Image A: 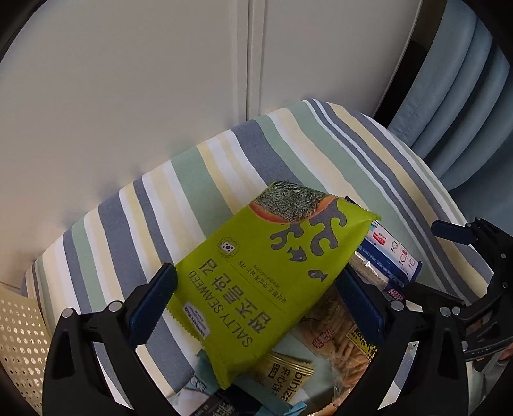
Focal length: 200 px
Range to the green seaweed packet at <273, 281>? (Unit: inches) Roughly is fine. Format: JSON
{"answer_in": 4}
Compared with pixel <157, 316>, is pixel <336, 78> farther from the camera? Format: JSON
{"answer": true}
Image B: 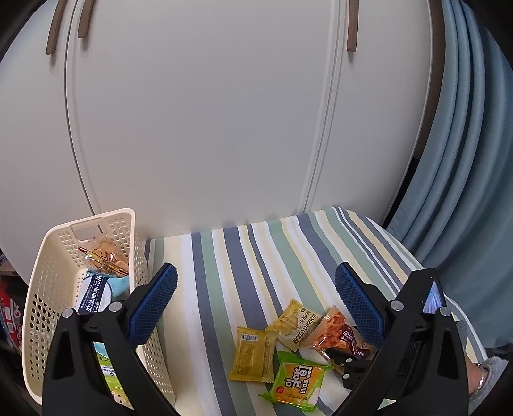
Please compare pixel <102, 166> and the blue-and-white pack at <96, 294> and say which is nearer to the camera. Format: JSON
{"answer": "blue-and-white pack at <96, 294>"}
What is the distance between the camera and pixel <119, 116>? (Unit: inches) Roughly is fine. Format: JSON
{"answer_in": 8}
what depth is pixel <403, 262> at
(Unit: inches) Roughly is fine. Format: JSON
{"answer_in": 14}
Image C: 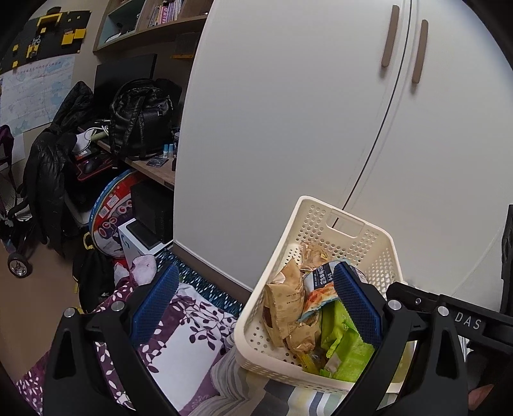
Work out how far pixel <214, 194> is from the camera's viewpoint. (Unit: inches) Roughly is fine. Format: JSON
{"answer_in": 20}
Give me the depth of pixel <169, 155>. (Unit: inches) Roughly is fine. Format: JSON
{"answer_in": 28}
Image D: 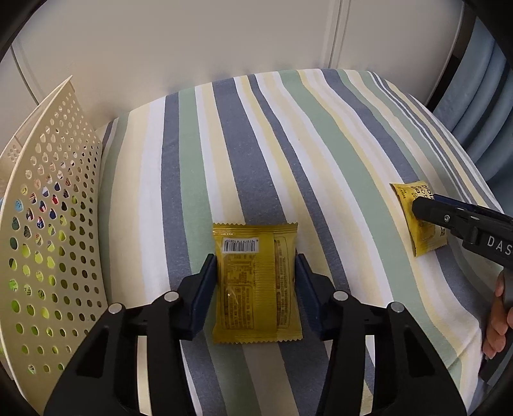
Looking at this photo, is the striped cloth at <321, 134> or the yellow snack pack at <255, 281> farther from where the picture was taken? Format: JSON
{"answer": "striped cloth"}
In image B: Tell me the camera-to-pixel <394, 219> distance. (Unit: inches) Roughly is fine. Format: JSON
{"answer_in": 20}
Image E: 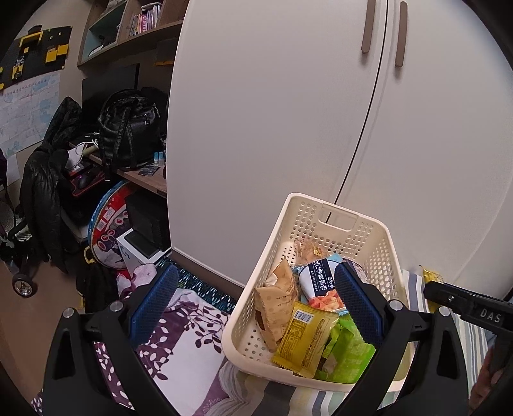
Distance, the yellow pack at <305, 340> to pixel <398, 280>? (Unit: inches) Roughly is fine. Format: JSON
{"answer_in": 6}
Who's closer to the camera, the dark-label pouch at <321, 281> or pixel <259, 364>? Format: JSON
{"answer": "pixel <259, 364>"}
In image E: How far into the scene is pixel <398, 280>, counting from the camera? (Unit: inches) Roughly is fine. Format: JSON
{"answer_in": 8}
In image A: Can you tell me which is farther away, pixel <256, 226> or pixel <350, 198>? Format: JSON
{"answer": "pixel <350, 198>"}
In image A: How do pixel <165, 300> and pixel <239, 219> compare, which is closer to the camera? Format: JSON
{"answer": "pixel <165, 300>"}
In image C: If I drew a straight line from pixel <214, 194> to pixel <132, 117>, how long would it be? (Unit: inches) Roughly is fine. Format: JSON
{"answer_in": 18}
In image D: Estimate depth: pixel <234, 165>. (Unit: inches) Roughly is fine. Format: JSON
{"answer_in": 6}
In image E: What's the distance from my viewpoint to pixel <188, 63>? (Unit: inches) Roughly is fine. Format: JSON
{"answer_in": 13}
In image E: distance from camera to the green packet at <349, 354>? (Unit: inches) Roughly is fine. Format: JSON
{"answer_in": 5}
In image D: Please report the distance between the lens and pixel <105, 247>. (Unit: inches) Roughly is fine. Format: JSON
{"answer_in": 5}
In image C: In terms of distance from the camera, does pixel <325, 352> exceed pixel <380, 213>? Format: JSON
{"answer": false}
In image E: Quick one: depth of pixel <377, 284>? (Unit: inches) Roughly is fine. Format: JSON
{"answer_in": 10}
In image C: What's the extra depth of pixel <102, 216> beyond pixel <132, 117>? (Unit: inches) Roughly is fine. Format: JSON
{"answer_in": 3}
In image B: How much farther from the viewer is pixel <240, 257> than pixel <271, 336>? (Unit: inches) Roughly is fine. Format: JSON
{"answer_in": 5}
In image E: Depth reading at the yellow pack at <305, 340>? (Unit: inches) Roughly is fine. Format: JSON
{"answer_in": 6}
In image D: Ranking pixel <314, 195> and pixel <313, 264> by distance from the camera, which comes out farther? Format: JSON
{"answer": "pixel <314, 195>"}
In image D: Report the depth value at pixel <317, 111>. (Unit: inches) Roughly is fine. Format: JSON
{"answer_in": 8}
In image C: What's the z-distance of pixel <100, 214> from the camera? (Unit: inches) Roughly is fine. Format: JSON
{"answer_in": 26}
